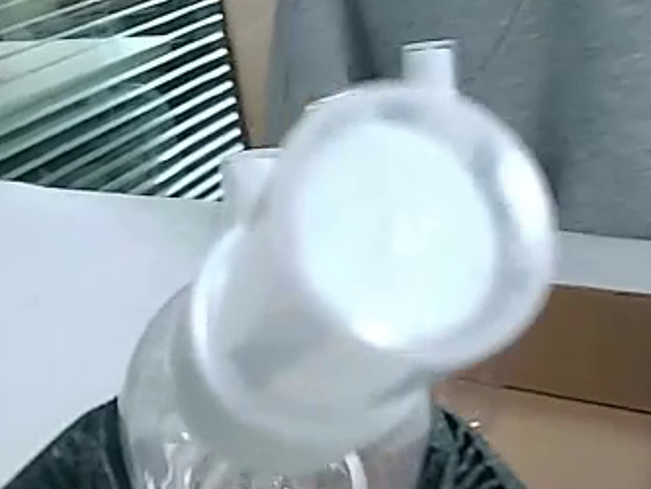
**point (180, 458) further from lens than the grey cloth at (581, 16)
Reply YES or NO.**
NO.

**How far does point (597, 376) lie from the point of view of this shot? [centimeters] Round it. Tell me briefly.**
In this image, the depth of point (597, 376) is roughly 37 centimeters.

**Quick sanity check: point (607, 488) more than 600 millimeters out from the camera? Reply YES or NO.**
NO.

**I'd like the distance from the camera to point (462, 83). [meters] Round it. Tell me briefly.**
The depth of point (462, 83) is 0.50 meters.

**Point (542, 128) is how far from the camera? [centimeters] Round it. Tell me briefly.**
From the viewpoint of this photo, point (542, 128) is 49 centimeters away.

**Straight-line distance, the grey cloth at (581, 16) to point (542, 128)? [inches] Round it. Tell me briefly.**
The direct distance between the grey cloth at (581, 16) and point (542, 128) works out to 3 inches.

